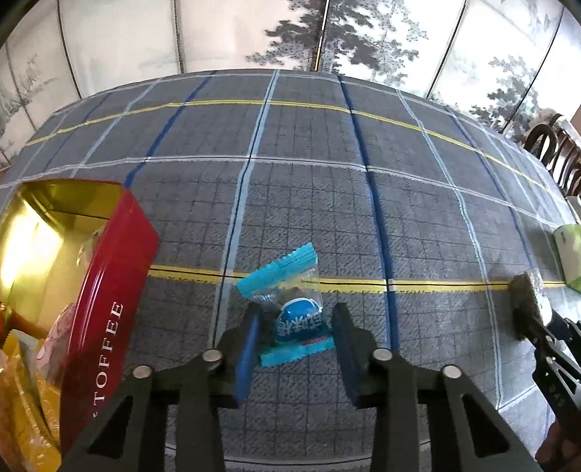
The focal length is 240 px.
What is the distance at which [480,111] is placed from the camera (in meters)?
0.733

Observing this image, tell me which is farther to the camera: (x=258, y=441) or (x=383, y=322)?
(x=383, y=322)

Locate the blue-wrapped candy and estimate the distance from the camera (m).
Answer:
(295,323), 0.105 m

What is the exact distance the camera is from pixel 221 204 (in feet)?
0.551

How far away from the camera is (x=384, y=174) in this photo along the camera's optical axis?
0.201 meters

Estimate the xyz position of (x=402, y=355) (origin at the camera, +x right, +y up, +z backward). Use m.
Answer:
(0.068, -0.071, -0.120)

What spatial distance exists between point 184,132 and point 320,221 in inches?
6.71

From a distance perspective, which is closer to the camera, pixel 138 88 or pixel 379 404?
pixel 379 404

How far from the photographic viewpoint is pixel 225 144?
20.6 centimetres

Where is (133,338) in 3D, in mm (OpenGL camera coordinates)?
(-95, -60, -112)

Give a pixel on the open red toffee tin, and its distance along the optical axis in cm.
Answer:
(111, 295), 9.7 cm

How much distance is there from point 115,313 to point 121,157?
0.174m

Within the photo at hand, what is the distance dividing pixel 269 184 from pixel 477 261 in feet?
0.621

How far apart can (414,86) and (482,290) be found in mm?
936

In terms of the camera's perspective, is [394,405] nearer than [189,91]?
Yes

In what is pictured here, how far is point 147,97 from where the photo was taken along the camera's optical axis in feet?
0.882

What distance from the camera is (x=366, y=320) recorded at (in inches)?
5.18

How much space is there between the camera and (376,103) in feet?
0.943

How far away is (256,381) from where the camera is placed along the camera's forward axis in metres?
0.109

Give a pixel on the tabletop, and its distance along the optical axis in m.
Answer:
[376, 202], 0.181 m
